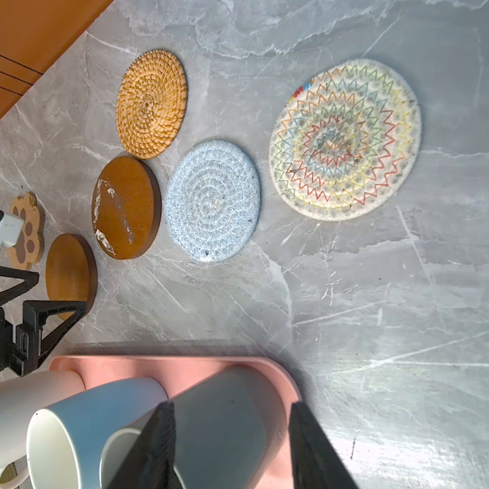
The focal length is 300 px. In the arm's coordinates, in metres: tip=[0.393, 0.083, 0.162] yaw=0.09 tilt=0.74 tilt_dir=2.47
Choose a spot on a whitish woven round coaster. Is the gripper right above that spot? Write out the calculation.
Whitish woven round coaster: at (346, 136)
Where the gripper would land: (345, 322)
Offset right in the image ≈ 0.003 m
Offset up in the image ≈ 0.125 m
Image right, in the arm's axes = (cos(yaw), sin(yaw)) = (cos(0.09), sin(0.09)) = (0.996, 0.090)
Image up, in the arm's axes = (-sin(yaw), cos(yaw)) = (-0.090, 0.996)
Move = offset right × image right + offset up × image up = 0.003 × (0.996, 0.090) + 0.125 × (-0.090, 0.996) = (-0.008, 0.125) m
New position = tip + move = (0.393, 0.083) + (-0.008, 0.125) = (0.385, 0.208) m
Length of the move = √((-0.008)² + 0.125²) = 0.125 m
Lined up (within 0.02 m)? 0.125 ≥ 0.02, so no
